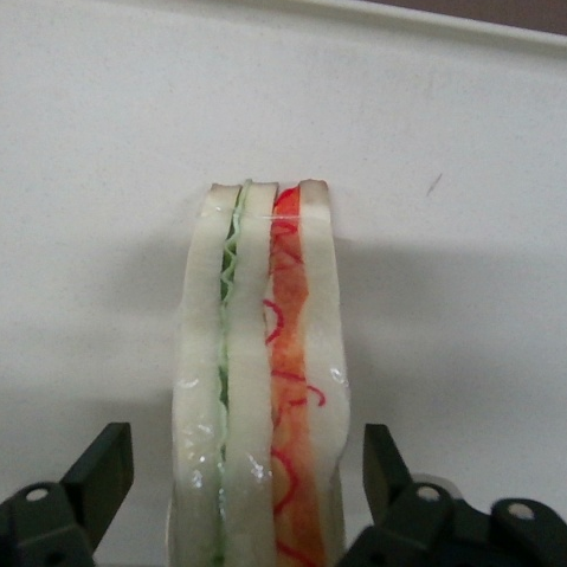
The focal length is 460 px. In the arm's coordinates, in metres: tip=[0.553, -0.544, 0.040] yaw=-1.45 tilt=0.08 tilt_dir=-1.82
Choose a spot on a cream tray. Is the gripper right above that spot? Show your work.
Cream tray: at (45, 141)
Where the gripper would land: (250, 436)
Gap right in the picture ≈ -0.073 m
Gap up in the picture ≈ 0.105 m
Picture right, in the arm's axes = (cos(yaw), sin(yaw)) = (cos(-1.45), sin(-1.45)) = (0.121, -0.993)
Picture up, in the arm's axes = (-sin(yaw), cos(yaw)) = (0.993, 0.121)
Move = gap right × picture right + gap up × picture up = -0.073 × (0.121, -0.993) + 0.105 × (0.993, 0.121) = (0.095, 0.085) m
Goal = tip + move = (0.553, -0.544) + (0.095, 0.085) = (0.648, -0.459) m
Distance to move = √(0.095² + 0.085²) = 0.127 m
Lined up (within 0.02 m)? 0.127 ≥ 0.02, so no
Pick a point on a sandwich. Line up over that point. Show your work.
Sandwich: at (262, 390)
Where the gripper would land: (250, 436)
Gap right in the picture ≈ 0.004 m
Gap up in the picture ≈ 0.032 m
Picture right, in the arm's axes = (cos(yaw), sin(yaw)) = (cos(-1.45), sin(-1.45)) = (0.121, -0.993)
Picture up, in the arm's axes = (-sin(yaw), cos(yaw)) = (0.993, 0.121)
Move = gap right × picture right + gap up × picture up = 0.004 × (0.121, -0.993) + 0.032 × (0.993, 0.121) = (0.032, 0.000) m
Goal = tip + move = (0.553, -0.544) + (0.032, 0.000) = (0.585, -0.544) m
Distance to move = √(0.032² + 0.000²) = 0.032 m
Already lined up (within 0.02 m)? 0.032 ≥ 0.02, so no
